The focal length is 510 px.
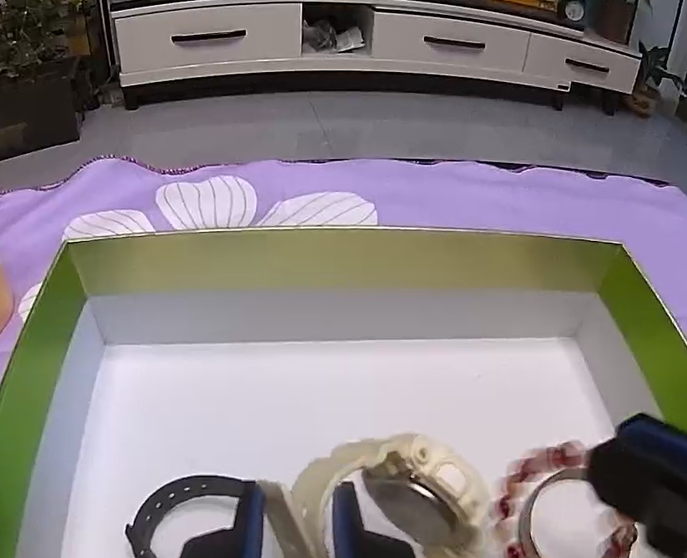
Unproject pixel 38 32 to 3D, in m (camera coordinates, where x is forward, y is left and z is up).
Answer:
(1.371, 0.995, 0.901)

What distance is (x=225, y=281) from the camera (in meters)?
0.231

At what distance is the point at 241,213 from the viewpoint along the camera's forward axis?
1.168ft

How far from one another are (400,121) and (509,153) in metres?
0.364

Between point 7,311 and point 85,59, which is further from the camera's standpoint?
point 85,59

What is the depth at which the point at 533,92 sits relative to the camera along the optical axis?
188.6 centimetres

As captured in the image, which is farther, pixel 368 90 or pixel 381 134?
pixel 368 90

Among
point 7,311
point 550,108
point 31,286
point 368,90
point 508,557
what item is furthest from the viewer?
point 550,108

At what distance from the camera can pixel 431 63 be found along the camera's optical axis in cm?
170.6

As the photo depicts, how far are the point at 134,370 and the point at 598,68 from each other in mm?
2175

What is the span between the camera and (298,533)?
0.114 meters

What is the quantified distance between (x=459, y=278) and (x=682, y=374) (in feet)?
0.385

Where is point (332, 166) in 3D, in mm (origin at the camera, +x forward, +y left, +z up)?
(417, 8, 94)

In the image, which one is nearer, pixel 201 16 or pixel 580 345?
pixel 580 345

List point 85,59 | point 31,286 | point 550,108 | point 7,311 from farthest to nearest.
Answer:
point 550,108
point 85,59
point 31,286
point 7,311

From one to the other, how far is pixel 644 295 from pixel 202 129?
1464 mm

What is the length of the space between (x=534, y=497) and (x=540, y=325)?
0.104m

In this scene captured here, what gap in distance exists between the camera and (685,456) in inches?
3.66

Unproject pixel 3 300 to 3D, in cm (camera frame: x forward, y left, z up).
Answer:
(26.0, 20.5, -0.6)

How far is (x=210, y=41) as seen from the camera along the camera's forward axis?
58.94 inches

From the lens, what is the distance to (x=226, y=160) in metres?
1.343

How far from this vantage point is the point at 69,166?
1.306m

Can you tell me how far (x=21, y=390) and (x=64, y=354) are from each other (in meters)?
0.042
